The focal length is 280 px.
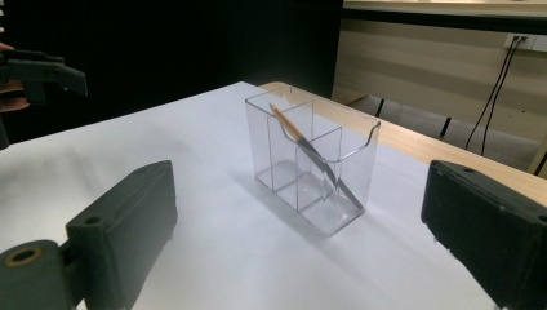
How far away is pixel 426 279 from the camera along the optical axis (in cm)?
21.8

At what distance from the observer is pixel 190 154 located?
0.397 meters

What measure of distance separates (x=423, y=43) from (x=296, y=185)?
1.308m

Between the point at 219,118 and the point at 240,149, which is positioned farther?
the point at 219,118

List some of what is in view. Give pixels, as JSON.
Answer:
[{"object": "clear plastic box", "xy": [310, 160]}]

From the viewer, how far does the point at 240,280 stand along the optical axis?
227mm

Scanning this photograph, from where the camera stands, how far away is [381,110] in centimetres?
195.6

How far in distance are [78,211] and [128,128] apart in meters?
0.205

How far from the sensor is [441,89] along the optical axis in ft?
4.199

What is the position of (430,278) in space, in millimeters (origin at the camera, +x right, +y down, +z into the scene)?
(124, 97, 219)

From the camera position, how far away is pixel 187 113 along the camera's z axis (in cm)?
52.4

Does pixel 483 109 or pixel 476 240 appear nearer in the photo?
pixel 476 240

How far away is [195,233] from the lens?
274 mm

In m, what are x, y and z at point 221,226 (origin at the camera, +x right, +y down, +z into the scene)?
(-0.051, 0.072, 0.279)

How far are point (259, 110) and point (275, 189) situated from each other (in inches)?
3.55

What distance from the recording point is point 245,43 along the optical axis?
108.8 cm

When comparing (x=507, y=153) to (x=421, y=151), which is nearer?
(x=421, y=151)

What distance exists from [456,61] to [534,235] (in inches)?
55.61
